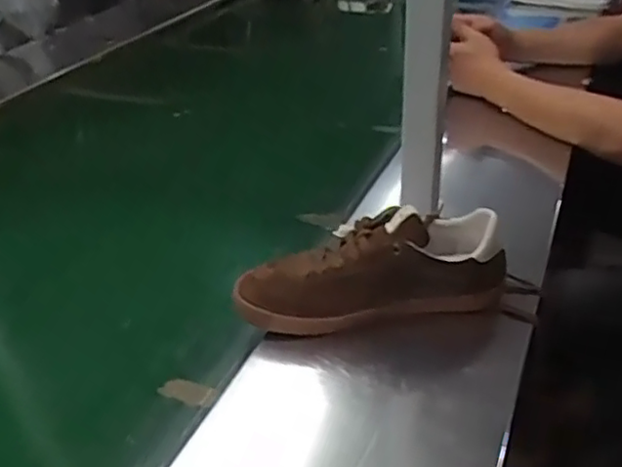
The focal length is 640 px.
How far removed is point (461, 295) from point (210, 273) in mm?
745

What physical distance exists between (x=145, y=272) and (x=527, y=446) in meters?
0.79

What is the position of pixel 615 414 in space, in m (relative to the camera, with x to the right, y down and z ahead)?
(0.495, 0.294, 1.040)

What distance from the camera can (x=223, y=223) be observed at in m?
1.21

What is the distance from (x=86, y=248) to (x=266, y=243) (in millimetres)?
369

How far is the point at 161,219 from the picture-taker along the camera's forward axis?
1.24 metres

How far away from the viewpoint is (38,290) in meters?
1.29

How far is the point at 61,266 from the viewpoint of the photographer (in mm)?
1292

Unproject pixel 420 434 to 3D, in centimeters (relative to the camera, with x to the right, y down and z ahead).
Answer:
(8.8, 16.1, 51.4)

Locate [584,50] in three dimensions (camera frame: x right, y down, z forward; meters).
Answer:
(0.497, -0.333, 1.164)

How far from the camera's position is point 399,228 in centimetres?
57.6

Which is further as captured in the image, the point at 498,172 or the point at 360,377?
the point at 498,172

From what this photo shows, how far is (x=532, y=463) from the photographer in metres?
1.11

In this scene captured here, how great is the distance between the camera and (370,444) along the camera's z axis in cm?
50.2

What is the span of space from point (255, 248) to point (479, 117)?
1.547 feet

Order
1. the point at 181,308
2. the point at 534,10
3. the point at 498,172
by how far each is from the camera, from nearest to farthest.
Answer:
the point at 498,172 < the point at 181,308 < the point at 534,10

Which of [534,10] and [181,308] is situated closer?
[181,308]

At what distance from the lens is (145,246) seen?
1.27 meters

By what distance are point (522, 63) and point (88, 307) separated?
96.9 cm

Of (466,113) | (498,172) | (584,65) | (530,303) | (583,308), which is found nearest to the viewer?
(530,303)

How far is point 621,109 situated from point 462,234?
0.37 m

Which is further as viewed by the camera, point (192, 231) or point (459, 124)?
point (192, 231)

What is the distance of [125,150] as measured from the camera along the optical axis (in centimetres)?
120.4
